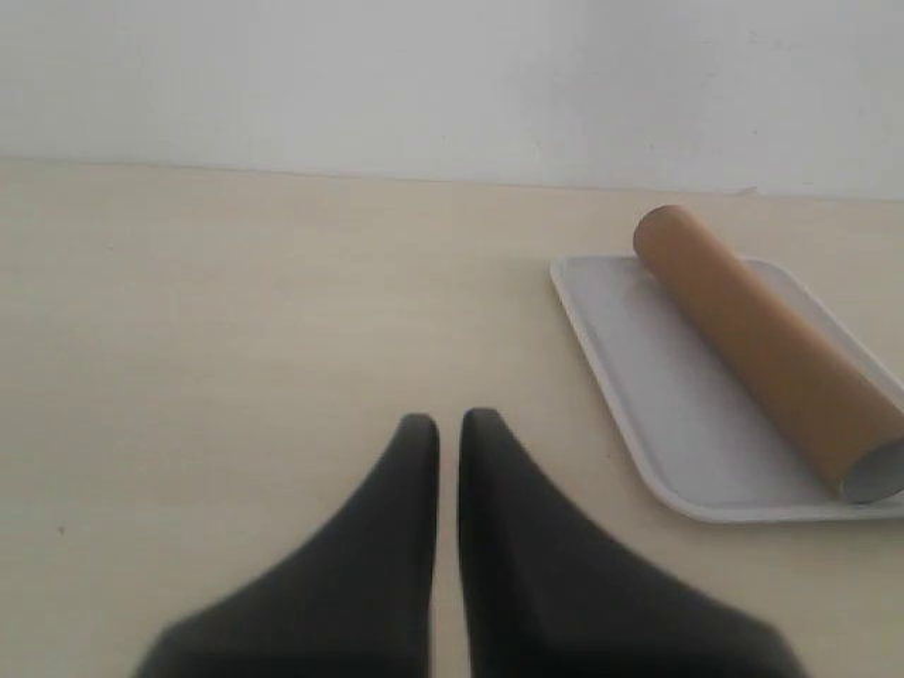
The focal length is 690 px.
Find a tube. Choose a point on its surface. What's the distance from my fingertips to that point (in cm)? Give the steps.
Where the fingertips would meet: pixel (458, 492), depth ≈ 12.0 cm
Tube: pixel (763, 342), depth ≈ 40.4 cm
Forward = object depth − fingertip depth = 40.4 − 12.0 = 28.4 cm
Right of the fingertips ≈ 17.9 cm
Down from the fingertips ≈ -1.2 cm
Total distance = √(forward² + right² + down²) = √(28.4² + 17.9² + (-1.2)²) = 33.6 cm
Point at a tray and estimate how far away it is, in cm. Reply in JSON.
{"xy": [644, 366], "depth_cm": 43.7}
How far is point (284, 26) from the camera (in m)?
0.579
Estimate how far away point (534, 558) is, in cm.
7.2
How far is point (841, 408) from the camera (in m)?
0.352
